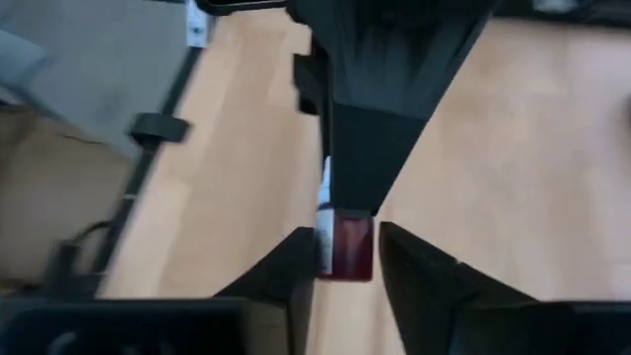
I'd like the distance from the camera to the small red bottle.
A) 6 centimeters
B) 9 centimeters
B)
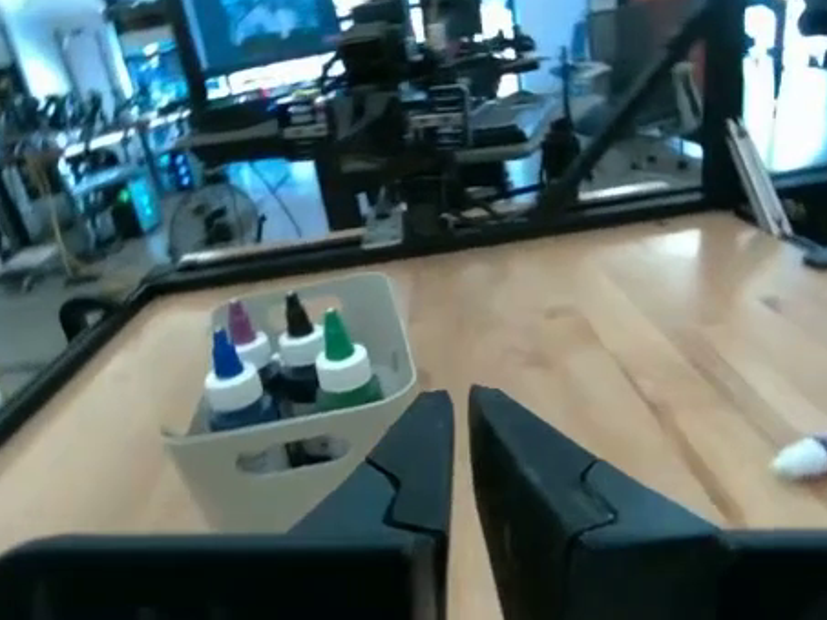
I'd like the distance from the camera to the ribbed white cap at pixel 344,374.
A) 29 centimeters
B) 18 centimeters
A)
